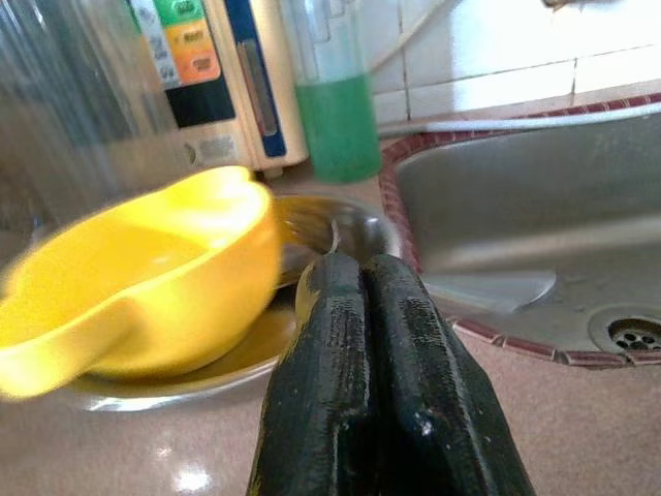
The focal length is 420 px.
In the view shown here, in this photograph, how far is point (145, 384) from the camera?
0.531 ft

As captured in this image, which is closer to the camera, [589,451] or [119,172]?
[589,451]

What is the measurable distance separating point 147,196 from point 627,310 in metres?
0.418

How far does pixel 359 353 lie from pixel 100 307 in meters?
0.101

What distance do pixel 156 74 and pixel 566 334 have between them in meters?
0.409

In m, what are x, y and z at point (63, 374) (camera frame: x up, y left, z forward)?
(-0.039, 0.082, 0.125)

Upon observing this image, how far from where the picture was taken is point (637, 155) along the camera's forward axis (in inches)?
16.59

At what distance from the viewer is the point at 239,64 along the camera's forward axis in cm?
30.8

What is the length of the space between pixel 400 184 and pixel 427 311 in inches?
13.35

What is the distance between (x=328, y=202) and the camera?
9.61 inches

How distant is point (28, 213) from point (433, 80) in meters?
0.415

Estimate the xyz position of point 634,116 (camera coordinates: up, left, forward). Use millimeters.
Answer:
(128, -294, 399)

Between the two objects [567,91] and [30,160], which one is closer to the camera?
[30,160]

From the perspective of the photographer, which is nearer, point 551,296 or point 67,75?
point 67,75

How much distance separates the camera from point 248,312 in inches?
7.05

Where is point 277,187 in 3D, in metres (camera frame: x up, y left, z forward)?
(0.051, 0.047, 0.353)

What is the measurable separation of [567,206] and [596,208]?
0.107 feet

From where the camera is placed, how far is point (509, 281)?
440 mm

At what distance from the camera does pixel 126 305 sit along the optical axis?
0.440 ft

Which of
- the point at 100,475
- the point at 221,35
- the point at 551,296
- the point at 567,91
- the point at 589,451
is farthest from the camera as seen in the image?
the point at 567,91

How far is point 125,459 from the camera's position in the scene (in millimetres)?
146

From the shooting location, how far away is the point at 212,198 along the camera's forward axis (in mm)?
219

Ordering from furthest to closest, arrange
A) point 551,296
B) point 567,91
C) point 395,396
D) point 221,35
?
point 567,91 > point 551,296 > point 221,35 > point 395,396
